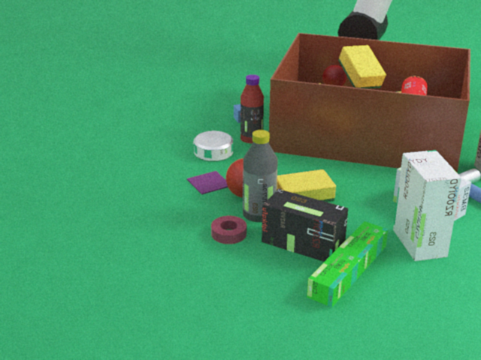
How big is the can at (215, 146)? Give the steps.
True size ≈ 8.1 cm
Edge pixels: (194, 146), (232, 146)
Apparent size = 232 − 194 = 38 px
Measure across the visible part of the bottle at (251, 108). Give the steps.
True size ≈ 4.9 cm
Edge pixels: (240, 108), (263, 108)
Apparent size = 263 − 240 = 23 px
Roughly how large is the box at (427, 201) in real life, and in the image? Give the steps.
True size ≈ 19.0 cm
Edge pixels: (419, 259), (434, 151)
Apparent size = √((434 − 419)² + (259 − 151)²) = 109 px
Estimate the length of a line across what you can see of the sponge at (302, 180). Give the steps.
True size ≈ 11.0 cm
Edge pixels: (281, 175), (335, 188)
Apparent size = √((335 − 281)² + (188 − 175)²) = 56 px
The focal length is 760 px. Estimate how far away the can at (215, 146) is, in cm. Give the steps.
Depth = focal length × true size ÷ apparent size = 760 × 8.1 ÷ 38 = 162.0 cm
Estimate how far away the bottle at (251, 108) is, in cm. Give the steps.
Depth = focal length × true size ÷ apparent size = 760 × 4.9 ÷ 23 = 161.9 cm
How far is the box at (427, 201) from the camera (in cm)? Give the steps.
Depth = focal length × true size ÷ apparent size = 760 × 19.0 ÷ 109 = 132.5 cm
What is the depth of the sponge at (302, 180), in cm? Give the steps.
Depth = focal length × true size ÷ apparent size = 760 × 11.0 ÷ 56 = 149.3 cm
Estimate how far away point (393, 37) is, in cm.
230.7
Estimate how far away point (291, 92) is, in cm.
157.9
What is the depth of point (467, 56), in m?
1.727
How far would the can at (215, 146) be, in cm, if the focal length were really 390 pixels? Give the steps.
Depth = focal length × true size ÷ apparent size = 390 × 8.1 ÷ 38 = 83.1 cm
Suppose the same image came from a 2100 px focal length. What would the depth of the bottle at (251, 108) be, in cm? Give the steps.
Depth = focal length × true size ÷ apparent size = 2100 × 4.9 ÷ 23 = 447.4 cm
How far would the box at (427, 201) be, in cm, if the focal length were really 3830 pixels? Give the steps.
Depth = focal length × true size ÷ apparent size = 3830 × 19.0 ÷ 109 = 667.6 cm
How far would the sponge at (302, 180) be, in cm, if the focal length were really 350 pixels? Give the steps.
Depth = focal length × true size ÷ apparent size = 350 × 11.0 ÷ 56 = 68.8 cm
